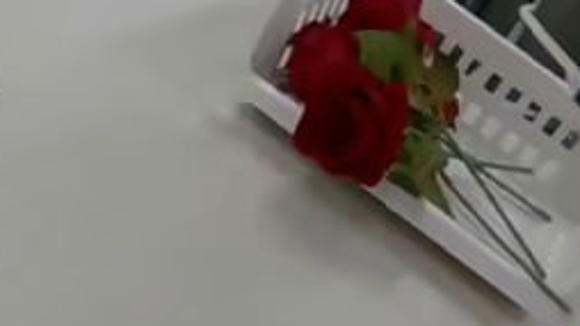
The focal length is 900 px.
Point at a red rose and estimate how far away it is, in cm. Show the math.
Pixel: (355, 124)
Edge pixels: (305, 98), (401, 146)
Span in the image = √((401 - 305)² + (146 - 98)²) = 107 px
Real span ≈ 8.4 cm
Distance from the camera = focal length · real span / span in the image = 900 · 8.4 / 107 = 70.7 cm
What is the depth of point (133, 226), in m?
0.600
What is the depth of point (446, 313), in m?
0.711
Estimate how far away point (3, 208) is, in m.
0.551
